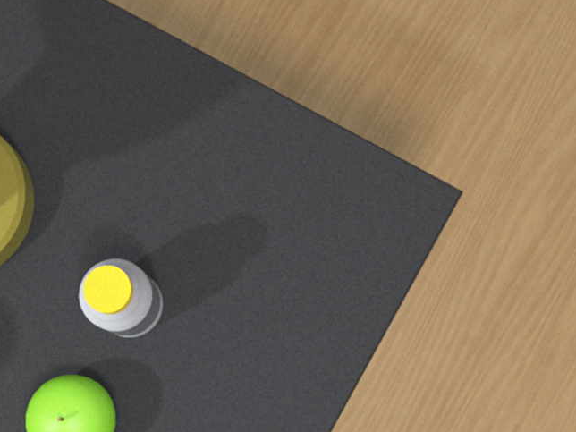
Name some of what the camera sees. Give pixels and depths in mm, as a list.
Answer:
- bottle [121, 298]: 720 mm

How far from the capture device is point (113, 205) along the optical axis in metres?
0.830

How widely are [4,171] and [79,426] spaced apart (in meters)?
0.187

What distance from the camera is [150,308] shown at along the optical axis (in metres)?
0.762

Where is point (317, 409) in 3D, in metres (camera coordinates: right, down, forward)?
(0.020, 0.135, 0.802)

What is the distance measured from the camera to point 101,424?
757 mm

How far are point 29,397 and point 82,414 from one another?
0.240 feet

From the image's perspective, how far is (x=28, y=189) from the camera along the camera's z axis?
0.810m

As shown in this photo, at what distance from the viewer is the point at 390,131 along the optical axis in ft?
4.894

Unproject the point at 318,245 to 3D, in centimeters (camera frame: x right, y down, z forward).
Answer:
(2.2, 2.1, 82.2)

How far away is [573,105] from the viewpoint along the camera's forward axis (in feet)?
4.902

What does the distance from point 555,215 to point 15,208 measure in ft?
2.816

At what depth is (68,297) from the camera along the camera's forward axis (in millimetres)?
818

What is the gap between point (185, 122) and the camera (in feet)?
2.755
